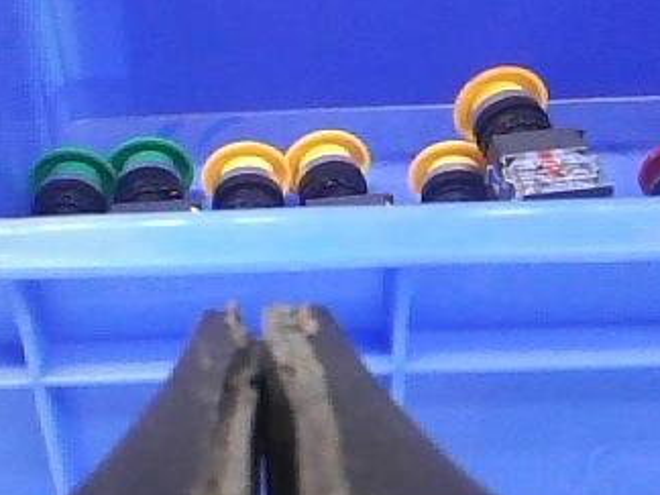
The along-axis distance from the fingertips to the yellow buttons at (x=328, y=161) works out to 29.2 cm.
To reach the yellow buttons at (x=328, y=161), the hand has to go right.
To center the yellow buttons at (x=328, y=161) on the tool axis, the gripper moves 3.4 cm to the right and 7.8 cm down.
